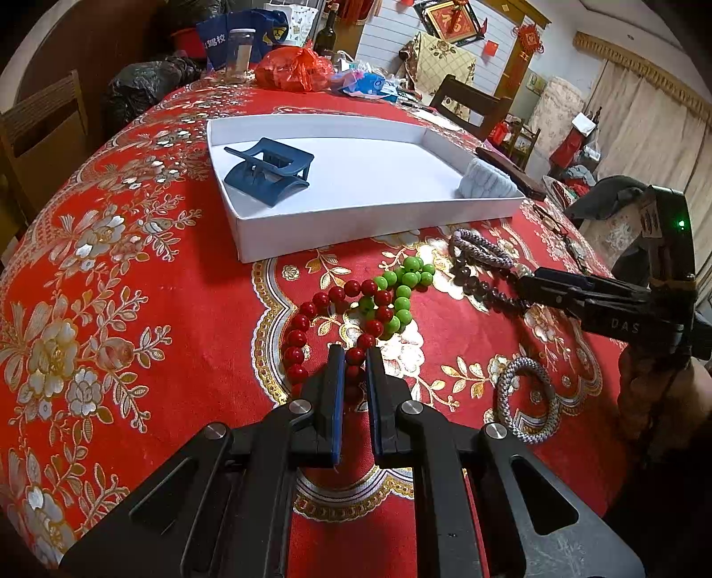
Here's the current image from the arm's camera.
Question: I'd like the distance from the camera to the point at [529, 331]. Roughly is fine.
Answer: Estimated at 179 mm.

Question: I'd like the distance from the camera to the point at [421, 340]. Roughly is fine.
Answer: Estimated at 152 mm.

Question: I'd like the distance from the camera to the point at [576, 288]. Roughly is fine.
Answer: Estimated at 144 mm.

